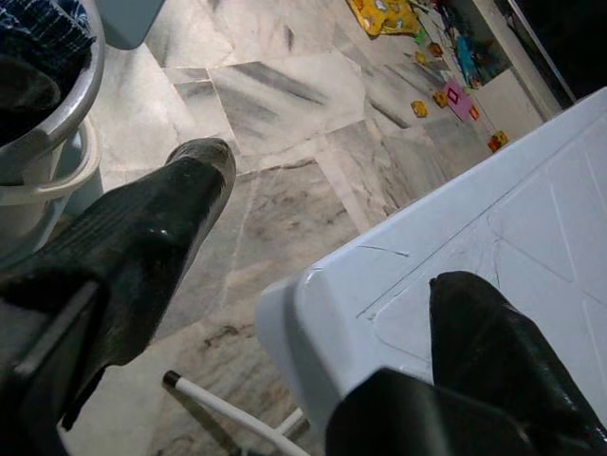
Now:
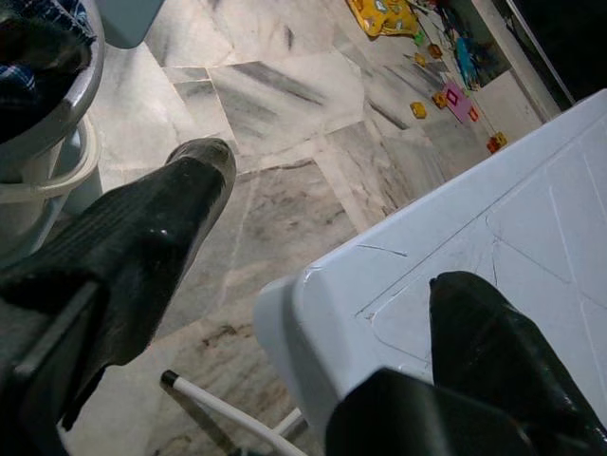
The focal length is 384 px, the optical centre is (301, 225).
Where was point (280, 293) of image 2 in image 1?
[282, 293]
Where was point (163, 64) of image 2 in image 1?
[164, 64]
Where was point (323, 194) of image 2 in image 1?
[324, 193]
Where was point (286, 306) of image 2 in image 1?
[288, 307]
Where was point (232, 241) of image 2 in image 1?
[234, 242]
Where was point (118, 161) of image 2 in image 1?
[119, 163]
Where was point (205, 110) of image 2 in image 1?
[205, 111]
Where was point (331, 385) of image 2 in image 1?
[333, 385]
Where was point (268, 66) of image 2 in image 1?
[269, 66]
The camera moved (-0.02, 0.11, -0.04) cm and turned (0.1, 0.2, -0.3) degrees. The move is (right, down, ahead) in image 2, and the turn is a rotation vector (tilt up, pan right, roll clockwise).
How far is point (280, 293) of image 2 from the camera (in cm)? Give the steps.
Match in image 1: (282, 293)
Lens distortion: small
With the camera's turn undone = (282, 293) rotated by (-0.1, -0.2, 0.3) degrees = (280, 294)
Disparity in y = 294 − 293 = 1 px, too small to triangulate
Depth ≈ 16.0 cm
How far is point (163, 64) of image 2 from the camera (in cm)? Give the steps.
Match in image 1: (164, 64)
Lens distortion: small
With the camera's turn undone = (164, 64) rotated by (-0.1, -0.2, 0.3) degrees = (163, 64)
Disparity in x = 163 − 163 = 0 px, too small to triangulate
Depth ≈ 99.3 cm
